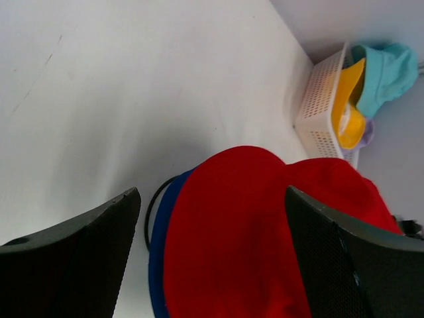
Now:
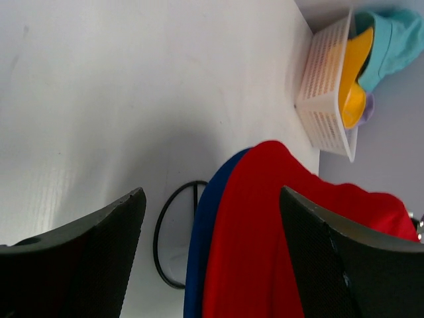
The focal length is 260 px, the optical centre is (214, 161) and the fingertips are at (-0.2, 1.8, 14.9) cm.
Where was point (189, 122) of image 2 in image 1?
[186, 127]
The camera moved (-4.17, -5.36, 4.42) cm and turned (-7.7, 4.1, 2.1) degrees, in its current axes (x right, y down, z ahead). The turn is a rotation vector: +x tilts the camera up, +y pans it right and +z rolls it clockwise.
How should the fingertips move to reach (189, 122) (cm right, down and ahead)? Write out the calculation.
Match in image 1: (186, 127)
Lens distortion: small
Without the rotation = (186, 127) rotated by (7.7, -4.1, -2.1) degrees = (164, 91)
Disparity in y = 91 - 122 = -31 px
Pixels from centre = 91 - 161 = -70 px
Depth = (focal length * move down - pixels from centre * move ahead) / disparity = (260 * (-5.36) - (-70) * 4.42) / (-31) = (-1393.6 - (-309.4)) / (-31) = -1084.2 / (-31) = 35.0 cm
Right of the camera = (x - centre x) * depth / focal length = (189 - 214) * 35.0 / 260 = -3.4 cm
Down from the camera = (y - centre y) * depth / focal length = (122 - 161) * 35.0 / 260 = -5.2 cm
Offset = (right, down, depth) - fingertips = (-3.4, -5.2, 35.0) - (-0.2, 1.8, 14.9) = (-3.2, -7.0, 20.1) cm
Between the fingers? no
